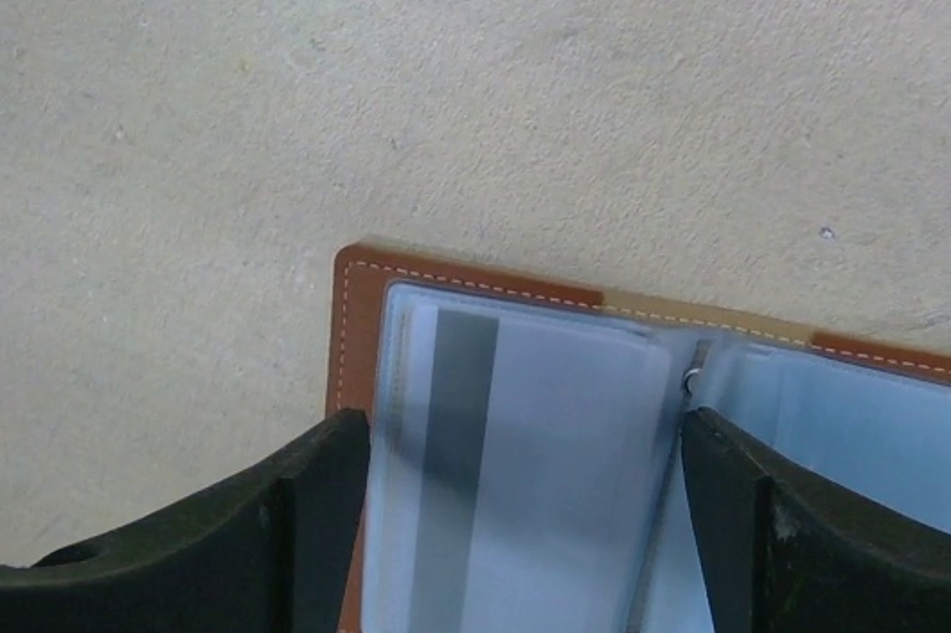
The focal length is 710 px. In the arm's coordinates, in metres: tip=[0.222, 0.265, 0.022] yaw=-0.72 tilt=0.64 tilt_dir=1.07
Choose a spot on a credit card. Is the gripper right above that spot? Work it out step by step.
Credit card: pixel (498, 529)
Spot straight below the gripper: (526, 419)
Offset right in the picture ≈ -0.007 m
Offset up in the picture ≈ -0.029 m
Picture right, in the arm's axes = (cos(yaw), sin(yaw)) = (cos(-0.72), sin(-0.72)) = (0.752, -0.659)
Picture up, in the arm's axes = (-sin(yaw), cos(yaw)) = (0.659, 0.752)
Move = offset right · picture right + offset up · picture up = -0.007 · (0.752, -0.659) + (-0.029) · (0.659, 0.752) = (-0.024, -0.017) m
New position = tip + move = (0.222, 0.265) + (-0.024, -0.017) = (0.198, 0.248) m
Distance to move = √((-0.024)² + (-0.017)²) = 0.029 m
Lined up (within 0.02 m)? 0.029 ≥ 0.02, so no
